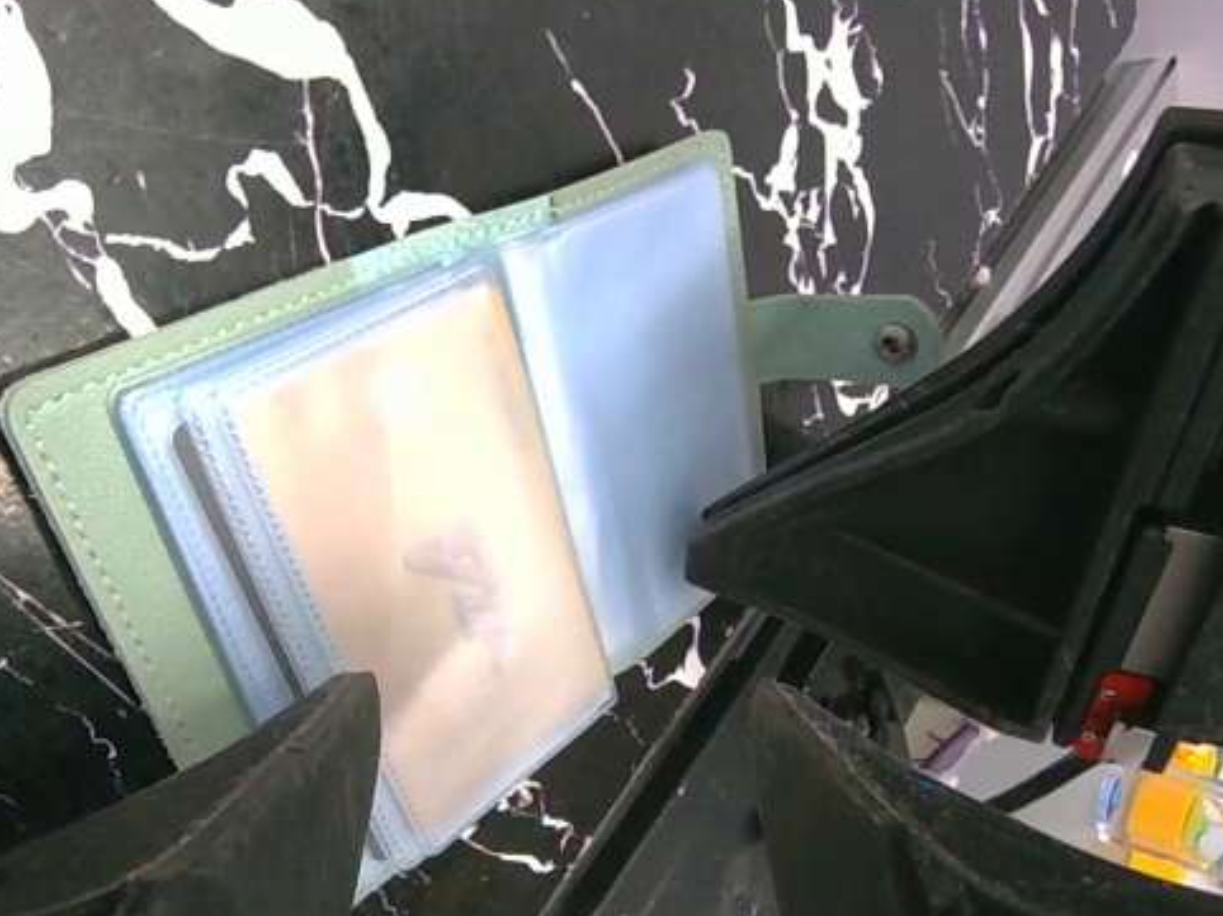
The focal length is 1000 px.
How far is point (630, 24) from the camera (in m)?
0.203
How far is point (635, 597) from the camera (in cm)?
22.0
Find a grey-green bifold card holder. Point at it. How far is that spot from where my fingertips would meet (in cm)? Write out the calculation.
Where the fingertips would meet: at (562, 705), depth ≈ 14.9 cm
Grey-green bifold card holder: at (427, 463), depth ≈ 16.7 cm
Forward = object depth − fingertip depth = 16.7 − 14.9 = 1.8 cm
Right of the fingertips ≈ -2.3 cm
Down from the fingertips ≈ -3.8 cm
Straight-line distance = √(forward² + right² + down²) = √(1.8² + (-2.3)² + (-3.8)²) = 4.8 cm
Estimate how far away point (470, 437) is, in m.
0.173
